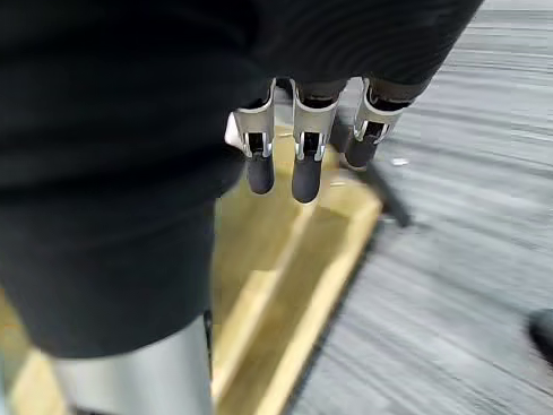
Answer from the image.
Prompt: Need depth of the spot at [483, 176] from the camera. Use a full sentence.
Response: The spot at [483, 176] appears at a camera distance of 55.4 cm.

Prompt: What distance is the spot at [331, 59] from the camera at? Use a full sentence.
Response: The camera is separated from the spot at [331, 59] by 6.5 cm.

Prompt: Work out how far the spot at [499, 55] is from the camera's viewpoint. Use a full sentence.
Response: Measured from the camera, the spot at [499, 55] is 59.6 cm away.

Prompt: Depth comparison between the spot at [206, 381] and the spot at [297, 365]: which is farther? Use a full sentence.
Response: Of the spot at [206, 381] and the spot at [297, 365], the camera is farther from the spot at [297, 365].

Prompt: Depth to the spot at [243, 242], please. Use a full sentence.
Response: The range from the camera to the spot at [243, 242] is 41.7 cm.

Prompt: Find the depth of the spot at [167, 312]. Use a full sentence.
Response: The image puts the spot at [167, 312] at a depth of 5.6 cm.

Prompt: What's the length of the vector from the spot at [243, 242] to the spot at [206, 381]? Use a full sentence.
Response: In the real scene, the spot at [243, 242] and the spot at [206, 381] are separated by 35.1 cm, point to point.

